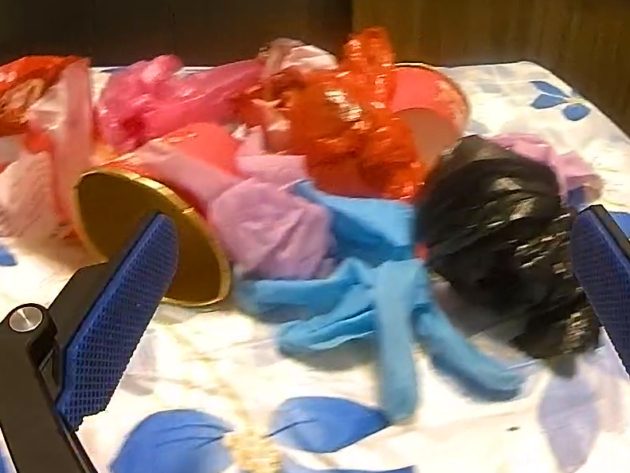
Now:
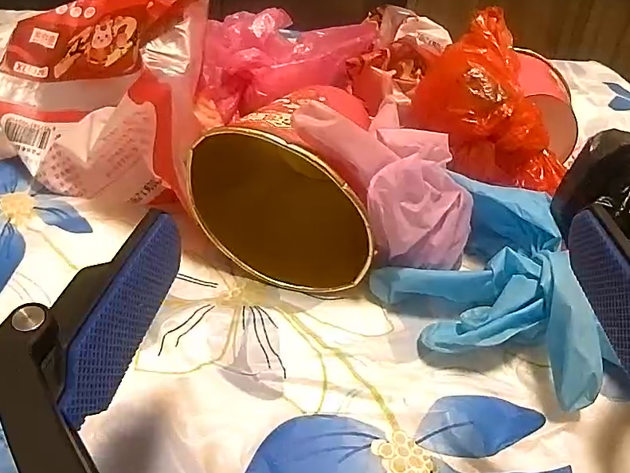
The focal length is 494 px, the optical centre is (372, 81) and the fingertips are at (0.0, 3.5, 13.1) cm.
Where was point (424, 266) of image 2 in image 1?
[279, 278]
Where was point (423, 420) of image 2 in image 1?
[271, 417]
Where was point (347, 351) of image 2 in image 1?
[214, 355]
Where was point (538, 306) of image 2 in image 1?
[372, 314]
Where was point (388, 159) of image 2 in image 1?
[227, 184]
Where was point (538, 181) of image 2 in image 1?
[403, 192]
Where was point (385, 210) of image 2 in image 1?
[230, 230]
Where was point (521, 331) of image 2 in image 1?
[356, 337]
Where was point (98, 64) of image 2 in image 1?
[16, 121]
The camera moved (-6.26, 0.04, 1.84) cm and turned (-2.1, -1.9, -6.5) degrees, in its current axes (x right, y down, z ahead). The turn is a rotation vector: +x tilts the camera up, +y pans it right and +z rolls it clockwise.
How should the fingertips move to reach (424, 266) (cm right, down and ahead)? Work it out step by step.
In image 1: (279, 278)
Lens distortion: too large to triangulate
Estimated depth ≈ 18.2 cm
Right of the camera ≈ 2.0 cm
Down from the camera ≈ 7.2 cm
From the fingertips = (right, down, depth) − fingertips = (2.0, 7.2, 18.2) − (0.0, 3.5, 13.1) = (2.0, 3.7, 5.1) cm
Would the fingertips close on that exact spot? no
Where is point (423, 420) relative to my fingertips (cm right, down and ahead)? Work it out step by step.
In image 1: (271, 417)
Lens distortion: too large to triangulate
Estimated depth ≈ 13.7 cm
Right of the camera ≈ 1.7 cm
Down from the camera ≈ 11.4 cm
From the fingertips = (right, down, depth) − fingertips = (1.7, 11.4, 13.7) − (0.0, 3.5, 13.1) = (1.7, 7.9, 0.6) cm
Would the fingertips close on that exact spot? no
